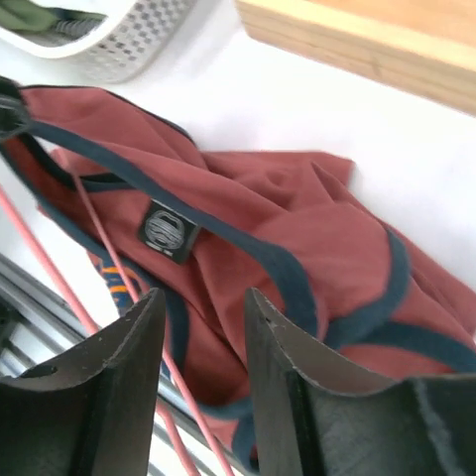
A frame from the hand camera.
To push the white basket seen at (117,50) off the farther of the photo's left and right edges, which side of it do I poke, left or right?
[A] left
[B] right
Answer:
A
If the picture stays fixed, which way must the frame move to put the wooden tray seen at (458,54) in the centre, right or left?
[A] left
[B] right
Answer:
B
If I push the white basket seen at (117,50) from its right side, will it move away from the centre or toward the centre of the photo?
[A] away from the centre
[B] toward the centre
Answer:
A
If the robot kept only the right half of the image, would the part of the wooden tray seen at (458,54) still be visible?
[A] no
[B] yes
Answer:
B
